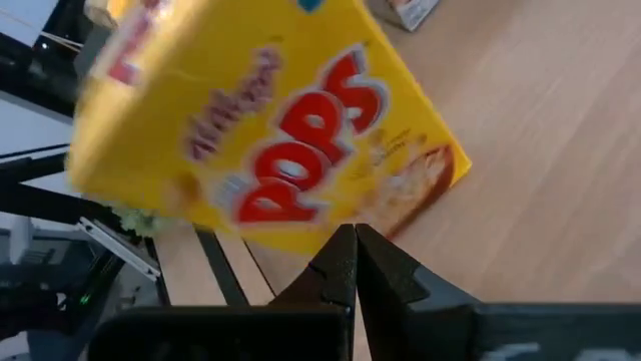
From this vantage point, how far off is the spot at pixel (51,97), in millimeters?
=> 2867 millimeters
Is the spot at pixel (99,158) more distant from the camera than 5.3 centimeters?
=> yep
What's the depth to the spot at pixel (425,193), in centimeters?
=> 13.7 centimeters
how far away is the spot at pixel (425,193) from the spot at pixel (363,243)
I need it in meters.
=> 0.060 meters
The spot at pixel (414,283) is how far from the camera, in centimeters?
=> 6.6 centimeters
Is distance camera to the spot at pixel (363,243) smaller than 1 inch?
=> nope
